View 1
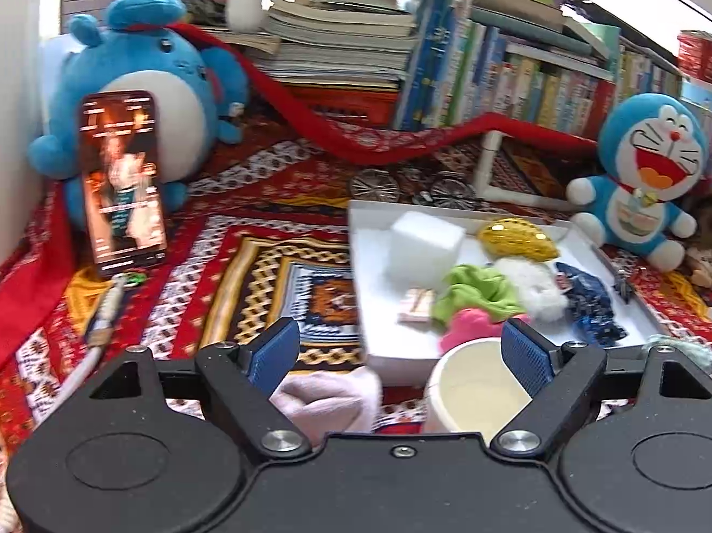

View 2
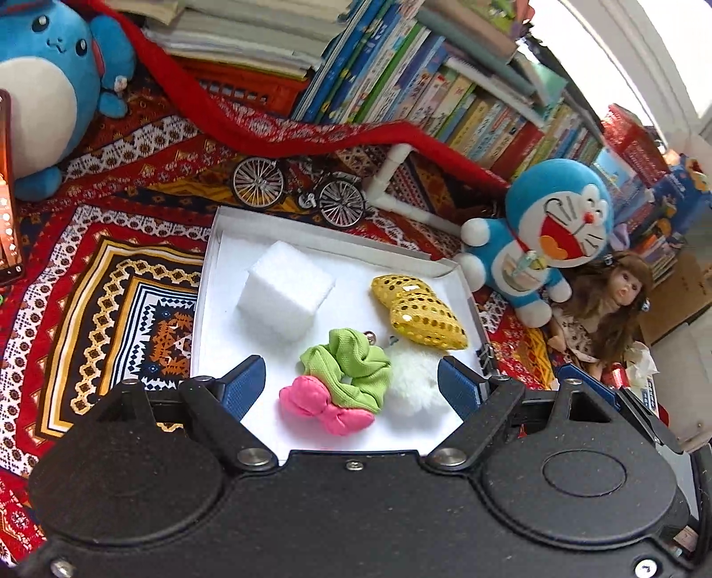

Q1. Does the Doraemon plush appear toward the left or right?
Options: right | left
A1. right

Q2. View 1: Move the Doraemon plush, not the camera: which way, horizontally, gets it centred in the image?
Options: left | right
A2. left

